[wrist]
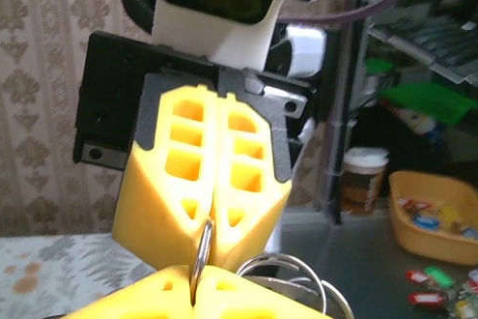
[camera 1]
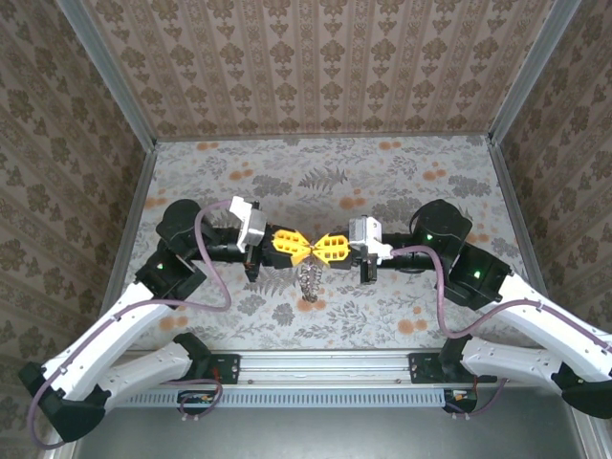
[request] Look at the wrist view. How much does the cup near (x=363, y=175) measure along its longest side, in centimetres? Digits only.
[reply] 14.5
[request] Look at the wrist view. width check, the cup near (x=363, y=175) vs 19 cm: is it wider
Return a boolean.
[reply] false
